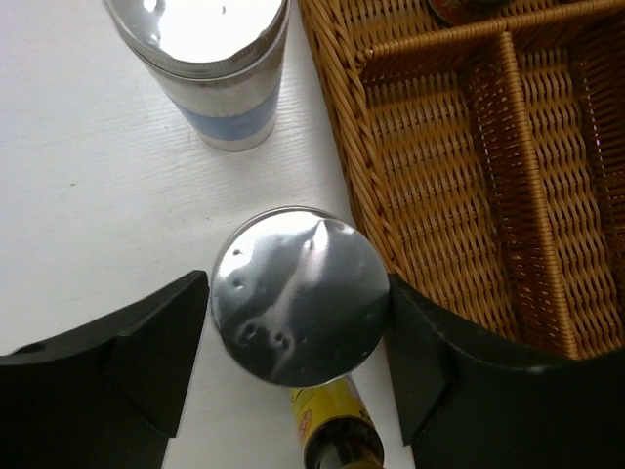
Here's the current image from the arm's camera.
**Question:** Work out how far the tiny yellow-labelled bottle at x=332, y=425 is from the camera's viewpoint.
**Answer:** 6.7 inches

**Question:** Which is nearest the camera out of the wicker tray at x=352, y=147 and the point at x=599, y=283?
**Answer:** The wicker tray at x=352, y=147

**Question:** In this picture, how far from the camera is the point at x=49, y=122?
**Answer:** 9.7 inches

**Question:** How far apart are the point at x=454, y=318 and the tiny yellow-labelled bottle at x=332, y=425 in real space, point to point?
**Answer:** 3.9 inches

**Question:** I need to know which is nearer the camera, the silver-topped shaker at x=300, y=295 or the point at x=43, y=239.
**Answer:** The silver-topped shaker at x=300, y=295

